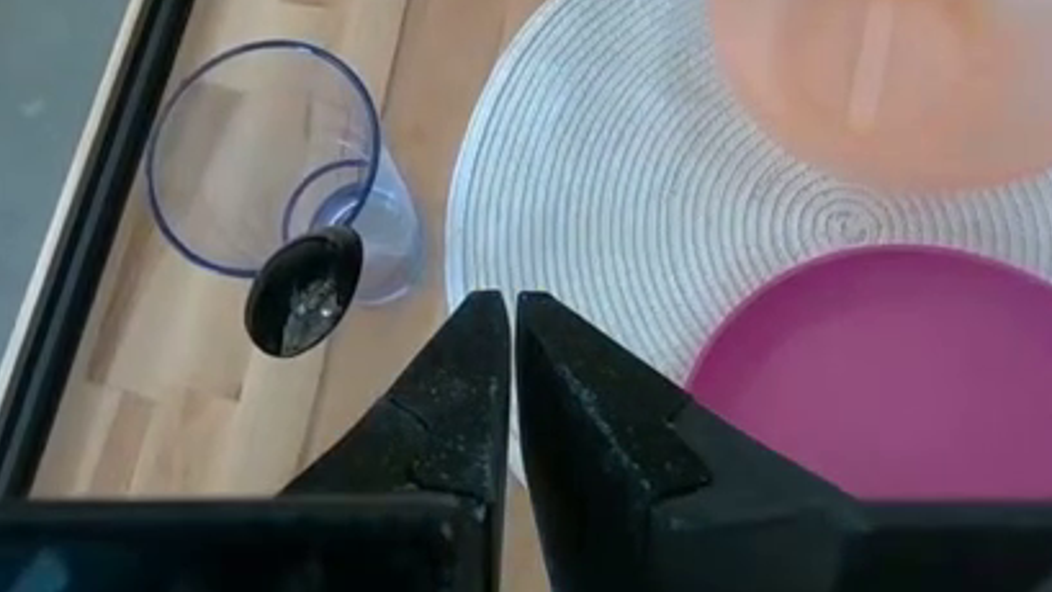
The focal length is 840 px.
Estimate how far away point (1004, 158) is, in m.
0.344
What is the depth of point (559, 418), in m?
0.083
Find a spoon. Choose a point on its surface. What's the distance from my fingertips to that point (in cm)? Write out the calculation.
Where the fingertips would meet: pixel (511, 326), depth ≈ 11.0 cm
Spoon: pixel (302, 299), depth ≈ 24.3 cm
Ahead = object depth − fingertip depth = 24.3 − 11.0 = 13.3 cm
Right of the fingertips ≈ -4.9 cm
Down from the fingertips ≈ 1.6 cm
Distance = √(ahead² + right² + down²) = √(13.3² + (-4.9)² + 1.6²) = 14.3 cm
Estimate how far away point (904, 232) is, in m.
0.379
